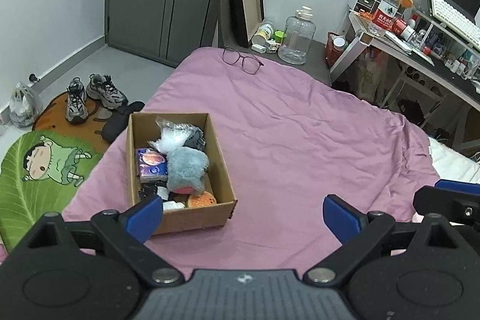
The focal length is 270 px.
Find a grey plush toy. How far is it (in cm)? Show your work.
Pixel: (188, 164)
Edges: (187, 147), (187, 193)
Span in pixels = 193 − 147 = 46 px
Real span ≈ 7.9 cm
Depth = focal length × real span / span in pixels = 270 × 7.9 / 46 = 46.4 cm
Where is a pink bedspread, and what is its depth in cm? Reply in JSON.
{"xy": [297, 141], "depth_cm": 66.1}
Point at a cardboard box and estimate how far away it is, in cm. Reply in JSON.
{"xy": [142, 128], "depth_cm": 49.2}
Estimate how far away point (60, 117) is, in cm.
109.1
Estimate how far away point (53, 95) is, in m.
1.179
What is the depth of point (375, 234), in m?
0.081
